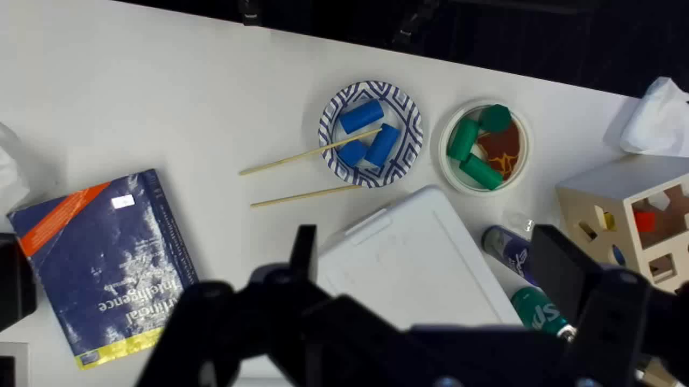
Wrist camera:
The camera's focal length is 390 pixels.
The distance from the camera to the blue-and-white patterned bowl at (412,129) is 580 mm.
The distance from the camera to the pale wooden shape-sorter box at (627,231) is 502 mm.
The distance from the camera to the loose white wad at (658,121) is 625 mm.
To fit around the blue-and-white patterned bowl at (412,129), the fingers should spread 152 mm.
